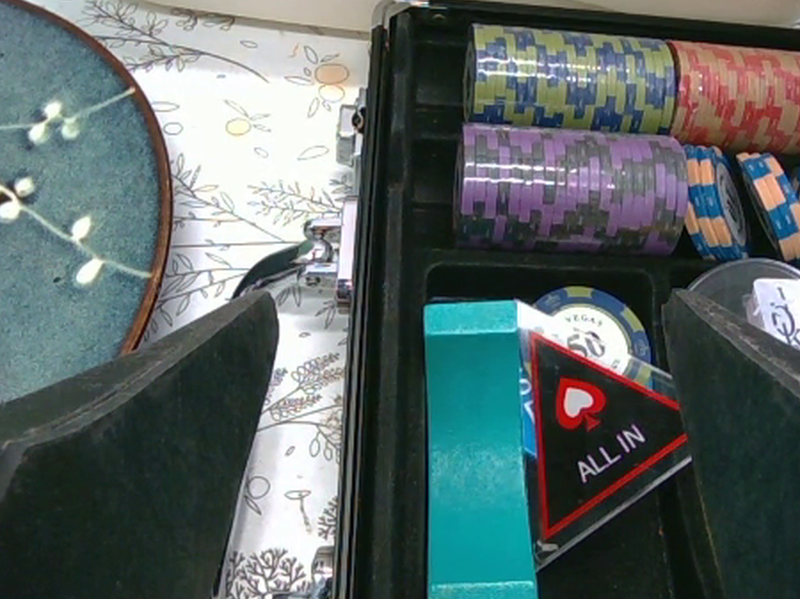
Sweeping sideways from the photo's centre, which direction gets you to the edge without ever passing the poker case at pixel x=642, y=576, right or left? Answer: Left
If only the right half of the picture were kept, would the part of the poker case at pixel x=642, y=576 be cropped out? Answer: No
